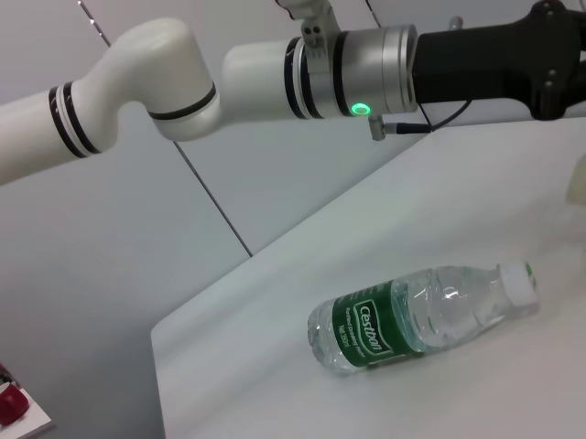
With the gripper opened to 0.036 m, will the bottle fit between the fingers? No
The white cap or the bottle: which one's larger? The bottle
